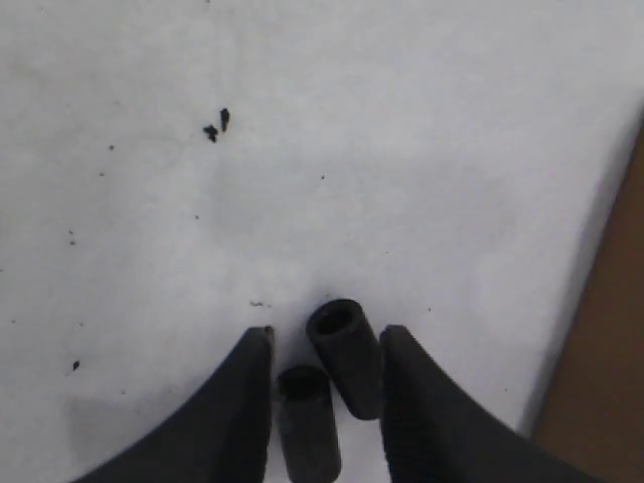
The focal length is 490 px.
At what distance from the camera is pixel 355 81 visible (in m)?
0.131

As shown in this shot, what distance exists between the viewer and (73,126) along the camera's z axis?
116mm

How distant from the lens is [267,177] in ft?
0.441

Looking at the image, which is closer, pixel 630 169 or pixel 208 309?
pixel 208 309

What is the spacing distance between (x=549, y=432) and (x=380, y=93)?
146 mm

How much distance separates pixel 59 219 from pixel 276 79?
6.4cm

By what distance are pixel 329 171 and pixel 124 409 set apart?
0.311 ft

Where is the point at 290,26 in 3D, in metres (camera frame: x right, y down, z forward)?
(-0.009, -0.047, 0.121)

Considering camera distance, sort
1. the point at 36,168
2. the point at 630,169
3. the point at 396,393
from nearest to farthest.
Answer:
the point at 396,393, the point at 36,168, the point at 630,169

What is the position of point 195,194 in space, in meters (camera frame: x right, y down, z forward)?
(-0.035, -0.007, 0.131)

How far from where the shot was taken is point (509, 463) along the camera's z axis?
0.063m

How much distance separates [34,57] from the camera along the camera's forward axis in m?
0.109

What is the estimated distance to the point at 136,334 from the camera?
0.142m

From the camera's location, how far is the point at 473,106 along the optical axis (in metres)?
0.143

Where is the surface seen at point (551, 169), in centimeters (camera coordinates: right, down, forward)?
(7.2, -1.6, 16.0)

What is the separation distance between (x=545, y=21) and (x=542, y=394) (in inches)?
5.69

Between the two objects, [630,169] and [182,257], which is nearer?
[182,257]

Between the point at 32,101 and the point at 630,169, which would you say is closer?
the point at 32,101

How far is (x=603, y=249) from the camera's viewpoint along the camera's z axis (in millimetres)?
176

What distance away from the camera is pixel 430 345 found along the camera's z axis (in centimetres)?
17.6

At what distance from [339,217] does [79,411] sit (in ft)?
0.313

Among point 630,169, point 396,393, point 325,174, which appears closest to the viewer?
point 396,393
